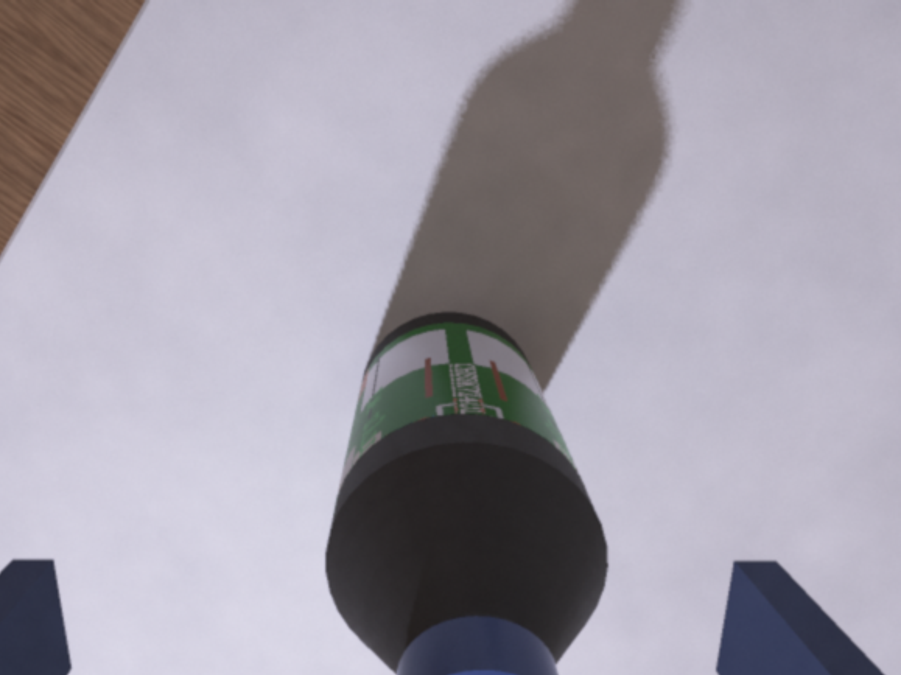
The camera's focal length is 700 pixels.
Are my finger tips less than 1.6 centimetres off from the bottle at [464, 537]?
no
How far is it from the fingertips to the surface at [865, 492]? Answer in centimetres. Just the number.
24.2
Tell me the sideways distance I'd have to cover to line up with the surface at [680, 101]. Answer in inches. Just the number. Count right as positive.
+3.7
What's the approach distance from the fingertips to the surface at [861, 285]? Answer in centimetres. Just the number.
14.5
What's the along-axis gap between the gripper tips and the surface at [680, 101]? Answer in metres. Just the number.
0.145
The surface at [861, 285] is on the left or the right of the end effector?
right
